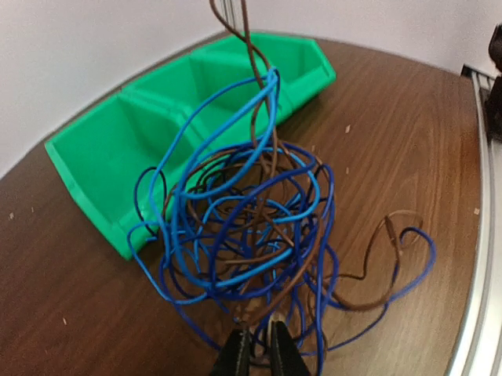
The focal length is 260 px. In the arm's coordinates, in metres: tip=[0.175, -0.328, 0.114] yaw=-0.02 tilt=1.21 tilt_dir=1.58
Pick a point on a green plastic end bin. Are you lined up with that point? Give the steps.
Green plastic end bin: pixel (100, 154)
Going straight down, the gripper lands at: (271, 365)
Error right in the image ≈ -0.211 m
Error up in the image ≈ 0.219 m
Image right, in the arm's axes = (cos(yaw), sin(yaw)) = (cos(-0.02), sin(-0.02)) = (1.000, -0.020)
Image up, in the arm's axes = (-sin(yaw), cos(yaw)) = (0.020, 1.000)
Move = error right × image right + error up × image up = -0.211 × (1.000, -0.020) + 0.219 × (0.020, 1.000) = (-0.207, 0.223) m
Target = tip + move = (0.175, -0.328) + (-0.207, 0.223) = (-0.032, -0.105) m
Length of the move = √((-0.207)² + 0.223²) = 0.304 m
Lined up (within 0.02 m)? 0.304 ≥ 0.02, so no
